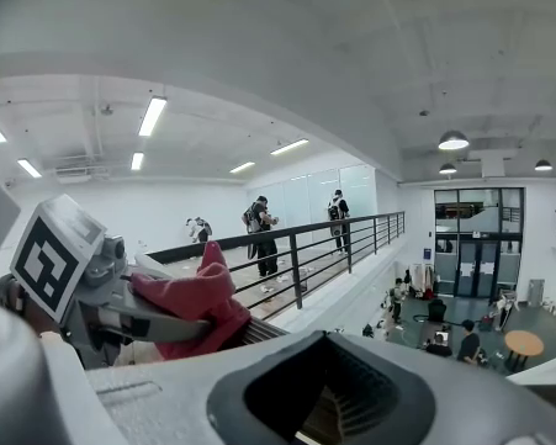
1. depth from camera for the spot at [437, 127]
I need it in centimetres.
~358.2 centimetres
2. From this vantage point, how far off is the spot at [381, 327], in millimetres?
~3767 millimetres
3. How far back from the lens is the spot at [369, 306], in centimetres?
~308.2 centimetres
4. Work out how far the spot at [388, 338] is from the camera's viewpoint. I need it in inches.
~157.7 inches
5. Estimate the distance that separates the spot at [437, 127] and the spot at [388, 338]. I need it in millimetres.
~6152 millimetres
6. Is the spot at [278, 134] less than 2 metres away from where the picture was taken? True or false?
false
